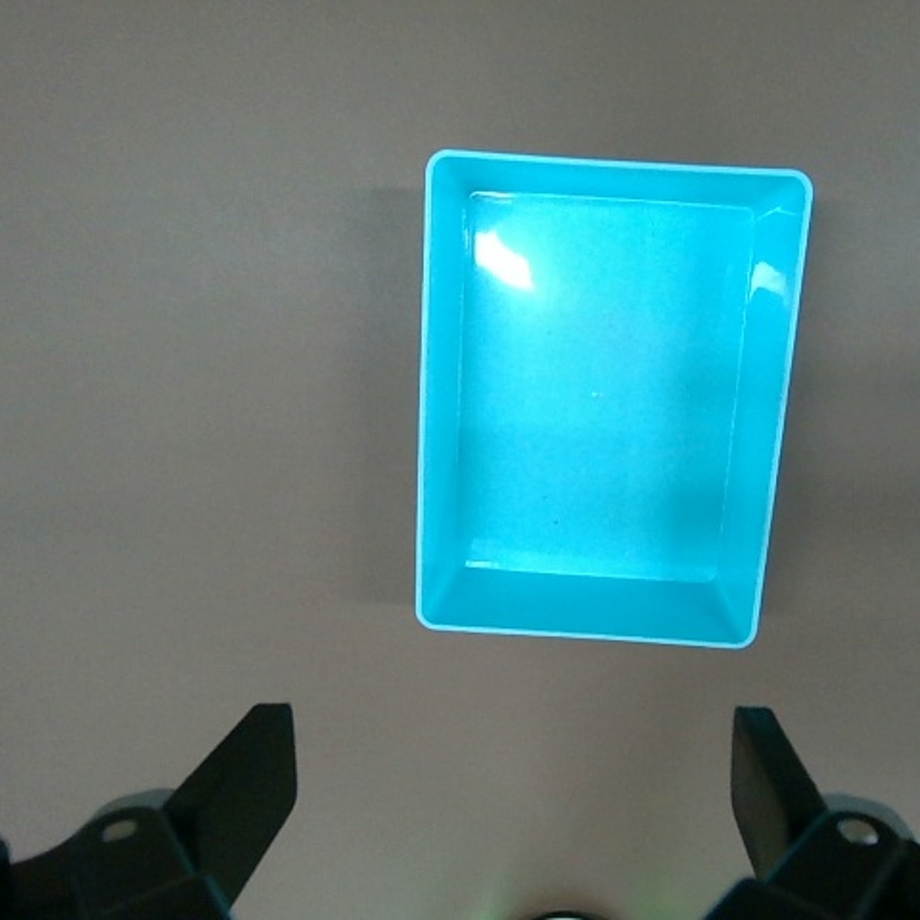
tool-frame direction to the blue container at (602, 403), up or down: Up.
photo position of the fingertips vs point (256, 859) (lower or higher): Higher.
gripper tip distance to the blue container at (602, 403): 44.5 cm.
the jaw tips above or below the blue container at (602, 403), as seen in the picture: Below.
